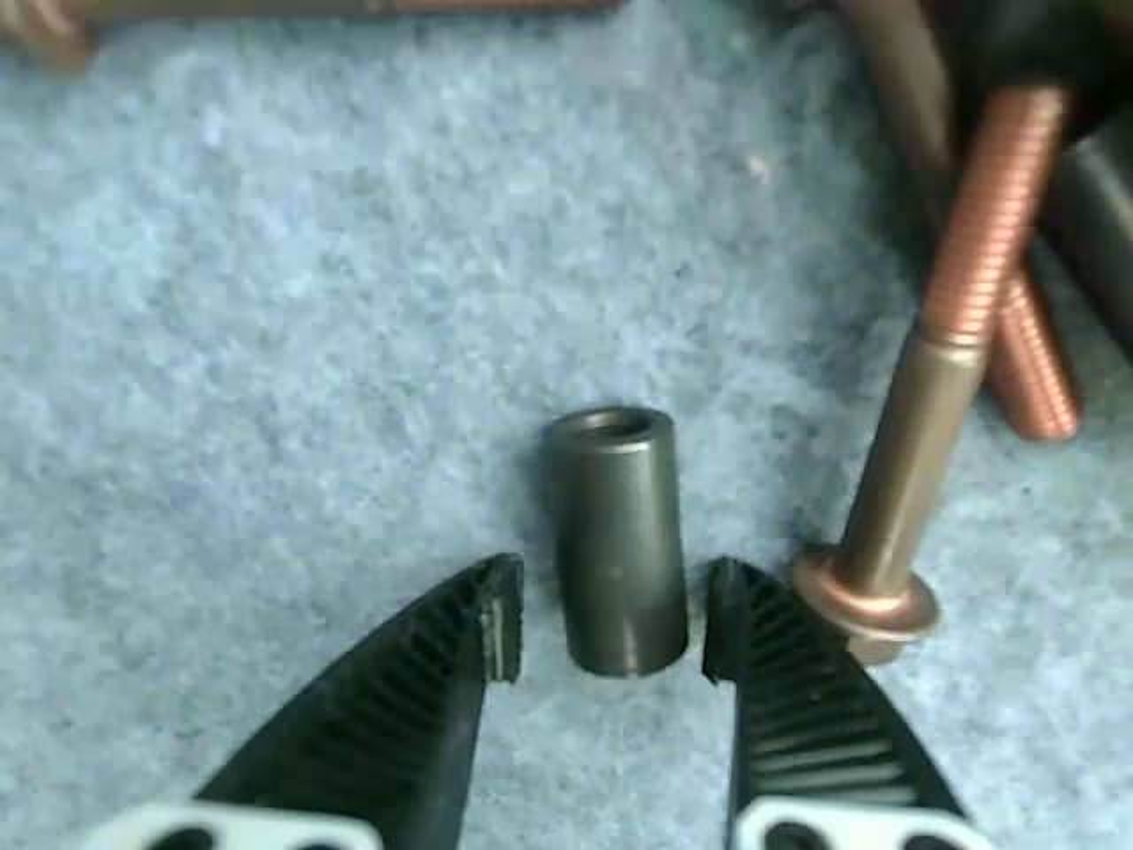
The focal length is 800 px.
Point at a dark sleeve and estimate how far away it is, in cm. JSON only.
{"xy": [620, 540], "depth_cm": 10.5}
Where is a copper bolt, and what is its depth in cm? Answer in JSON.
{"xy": [921, 445], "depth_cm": 10.1}
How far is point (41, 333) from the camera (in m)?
0.110
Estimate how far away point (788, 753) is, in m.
0.084
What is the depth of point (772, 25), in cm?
9.9
